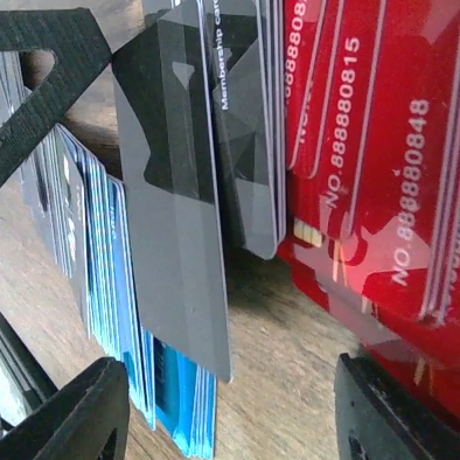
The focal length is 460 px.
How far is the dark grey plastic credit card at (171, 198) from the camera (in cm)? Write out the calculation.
True size ≈ 8.5 cm
Endpoints: (155, 22), (187, 355)
Size in pixels = √((187 − 155)² + (355 − 22)²) = 335 px
Distance = focal length × true size ÷ size in pixels = 460 × 8.5 ÷ 335 = 11.7 cm
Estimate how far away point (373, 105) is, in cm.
6.7
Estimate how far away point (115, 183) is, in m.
0.15
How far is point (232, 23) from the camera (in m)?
0.09
